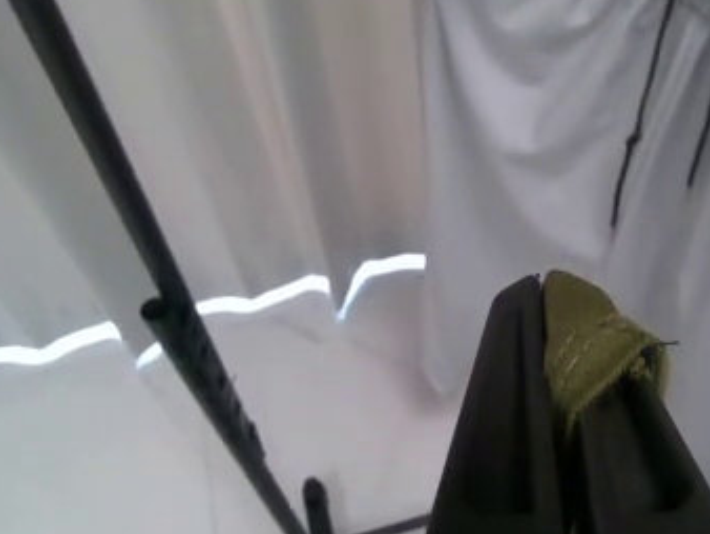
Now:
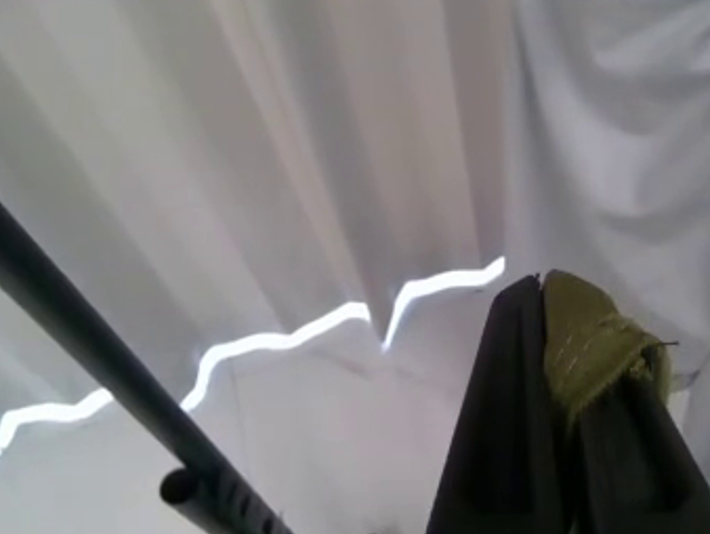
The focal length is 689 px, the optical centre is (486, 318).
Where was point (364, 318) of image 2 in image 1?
[323, 290]
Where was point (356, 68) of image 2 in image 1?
[335, 53]
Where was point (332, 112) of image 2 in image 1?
[311, 91]
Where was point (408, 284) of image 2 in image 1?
[366, 263]
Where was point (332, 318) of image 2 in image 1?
[294, 288]
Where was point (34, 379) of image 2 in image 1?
[6, 319]
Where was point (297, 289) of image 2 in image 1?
[264, 257]
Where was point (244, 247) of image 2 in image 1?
[219, 210]
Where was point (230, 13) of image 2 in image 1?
out of view
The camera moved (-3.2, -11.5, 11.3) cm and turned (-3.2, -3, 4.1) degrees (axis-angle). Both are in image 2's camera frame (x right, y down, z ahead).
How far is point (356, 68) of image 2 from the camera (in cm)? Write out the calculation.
Same point in image 1: (335, 53)
Lens distortion: small
Without the rotation = (335, 53) rotated by (3.2, 3, -4.1) degrees = (349, 21)
Disparity in y = 21 - 68 = -47 px
Pixels from centre = 21 - 318 = -297 px
Depth = (focal length · move down - pixels from centre · move ahead) / disparity = (689 · (-11.5) - (-297) · 11.3) / (-47) = (-7923.5 - (-3356.1)) / (-47) = -4567.4 / (-47) = 97.2 cm
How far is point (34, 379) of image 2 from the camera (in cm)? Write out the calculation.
Same point in image 1: (6, 319)
Lens distortion: small
Without the rotation = (6, 319) rotated by (3.2, 3, -4.1) degrees = (58, 313)
Disparity in y = 313 - 379 = -66 px
Pixels from centre = 313 - 318 = -5 px
Depth = (focal length · move down - pixels from centre · move ahead) / disparity = (689 · (-11.5) - (-5) · 11.3) / (-66) = (-7923.5 - (-56.5)) / (-66) = -7867 / (-66) = 119.2 cm
